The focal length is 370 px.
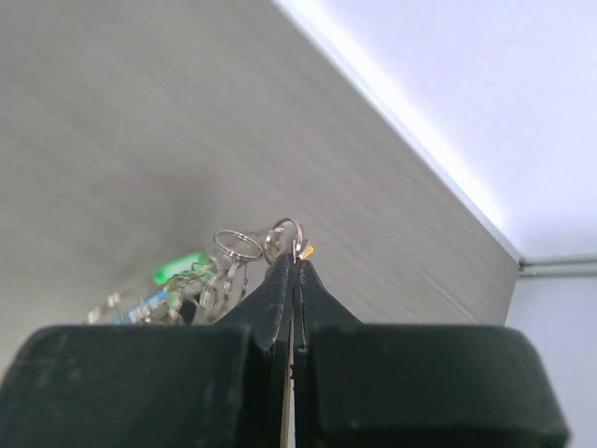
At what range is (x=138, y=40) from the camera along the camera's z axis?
13.54 inches

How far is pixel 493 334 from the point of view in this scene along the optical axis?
0.113 feet

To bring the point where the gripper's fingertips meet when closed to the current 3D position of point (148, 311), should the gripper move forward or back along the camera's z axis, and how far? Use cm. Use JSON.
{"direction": "forward", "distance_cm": 16.2}

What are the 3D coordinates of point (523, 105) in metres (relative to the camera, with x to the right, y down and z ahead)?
(0.267, -0.140, 0.431)

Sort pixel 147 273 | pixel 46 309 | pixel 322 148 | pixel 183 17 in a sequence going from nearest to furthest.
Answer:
1. pixel 46 309
2. pixel 147 273
3. pixel 183 17
4. pixel 322 148

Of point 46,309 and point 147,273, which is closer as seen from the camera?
point 46,309

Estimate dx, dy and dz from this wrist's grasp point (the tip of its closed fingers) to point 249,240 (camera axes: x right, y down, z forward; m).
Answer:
(-0.048, -0.001, 0.217)

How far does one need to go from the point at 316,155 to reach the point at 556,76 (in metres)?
0.271

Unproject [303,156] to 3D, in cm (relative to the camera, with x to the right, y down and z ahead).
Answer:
(0.4, -7.7, 42.1)

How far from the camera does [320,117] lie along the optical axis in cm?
44.2

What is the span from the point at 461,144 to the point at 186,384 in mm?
557

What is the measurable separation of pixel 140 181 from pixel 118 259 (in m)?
0.071

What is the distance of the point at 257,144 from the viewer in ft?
1.290

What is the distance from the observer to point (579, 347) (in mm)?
517

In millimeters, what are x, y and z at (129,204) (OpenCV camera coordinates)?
(-150, -16, 319)

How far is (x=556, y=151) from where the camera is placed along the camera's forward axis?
1.500ft

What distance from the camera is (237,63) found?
0.395m

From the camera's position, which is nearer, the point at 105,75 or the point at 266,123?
the point at 105,75

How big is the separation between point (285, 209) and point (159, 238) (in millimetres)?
135

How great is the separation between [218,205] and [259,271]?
0.256 ft

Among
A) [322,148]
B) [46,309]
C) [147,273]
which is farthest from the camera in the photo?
[322,148]

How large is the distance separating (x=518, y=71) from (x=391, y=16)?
6.11 inches

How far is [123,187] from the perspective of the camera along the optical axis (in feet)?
1.045

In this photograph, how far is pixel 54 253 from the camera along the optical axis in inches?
11.23

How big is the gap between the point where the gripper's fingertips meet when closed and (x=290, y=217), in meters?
0.251

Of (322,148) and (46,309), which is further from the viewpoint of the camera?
(322,148)

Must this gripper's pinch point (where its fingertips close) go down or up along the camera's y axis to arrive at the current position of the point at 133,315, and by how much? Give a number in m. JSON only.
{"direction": "down", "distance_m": 0.059}
